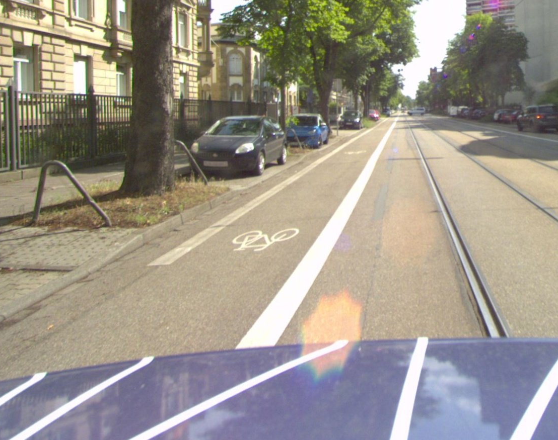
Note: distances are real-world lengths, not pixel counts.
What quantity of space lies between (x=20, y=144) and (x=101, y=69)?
13.5 m

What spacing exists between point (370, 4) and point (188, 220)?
1778 cm

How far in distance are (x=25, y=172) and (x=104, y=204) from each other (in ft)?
15.0

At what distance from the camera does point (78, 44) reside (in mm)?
22685

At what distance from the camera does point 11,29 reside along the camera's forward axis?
19234 mm

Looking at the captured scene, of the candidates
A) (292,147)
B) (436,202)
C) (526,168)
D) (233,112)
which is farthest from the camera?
(233,112)

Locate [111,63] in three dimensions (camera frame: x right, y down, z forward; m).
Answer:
(-7.89, -7.80, 24.90)

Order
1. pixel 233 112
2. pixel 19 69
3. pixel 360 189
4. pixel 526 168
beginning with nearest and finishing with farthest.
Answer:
pixel 360 189 → pixel 526 168 → pixel 19 69 → pixel 233 112

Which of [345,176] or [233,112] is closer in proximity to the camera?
[345,176]

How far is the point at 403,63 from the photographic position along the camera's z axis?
158 feet

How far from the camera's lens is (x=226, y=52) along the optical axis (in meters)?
43.2

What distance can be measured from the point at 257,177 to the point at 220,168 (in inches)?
35.4

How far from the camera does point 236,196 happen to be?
32.8 feet

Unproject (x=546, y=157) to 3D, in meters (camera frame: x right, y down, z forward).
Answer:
(8.17, -1.65, 12.65)

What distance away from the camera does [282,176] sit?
12.9 metres

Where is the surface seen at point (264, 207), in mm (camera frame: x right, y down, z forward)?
(-180, -236, 9027)

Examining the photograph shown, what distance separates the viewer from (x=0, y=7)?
18759 millimetres

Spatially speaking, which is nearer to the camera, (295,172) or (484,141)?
(295,172)

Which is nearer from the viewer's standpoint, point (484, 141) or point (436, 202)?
point (436, 202)

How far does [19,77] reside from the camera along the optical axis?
807 inches

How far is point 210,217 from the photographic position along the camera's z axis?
872 centimetres

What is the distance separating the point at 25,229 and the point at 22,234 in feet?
1.01

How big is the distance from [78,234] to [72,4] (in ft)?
60.9
